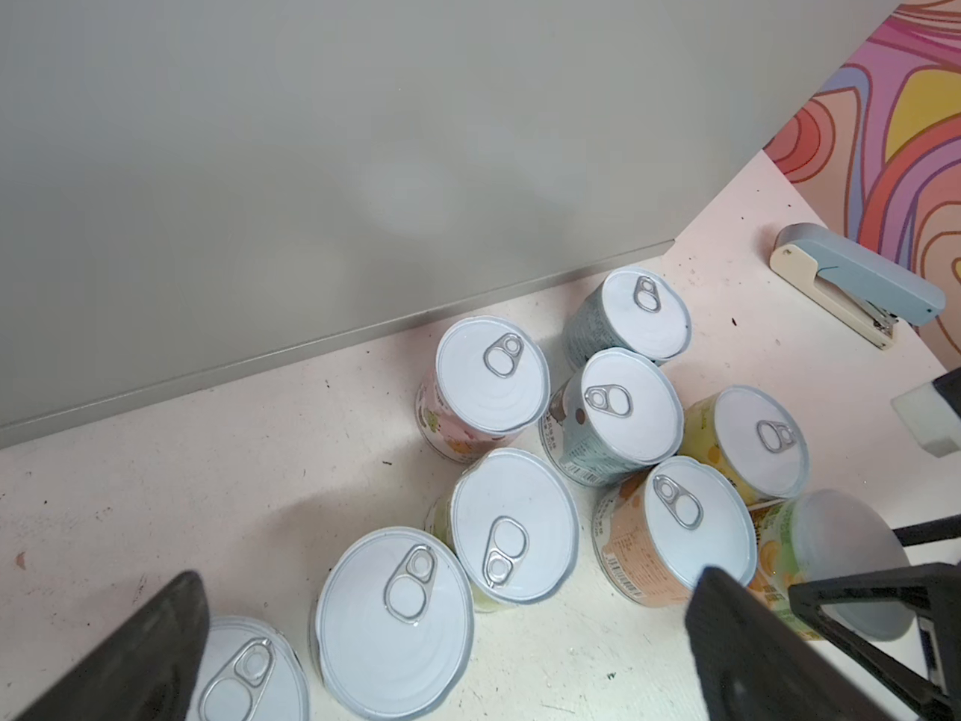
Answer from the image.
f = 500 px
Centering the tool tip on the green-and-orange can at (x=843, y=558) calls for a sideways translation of 229 mm to the right.
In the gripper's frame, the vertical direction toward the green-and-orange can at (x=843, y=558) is down.
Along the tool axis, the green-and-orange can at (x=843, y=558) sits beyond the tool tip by 134 mm.
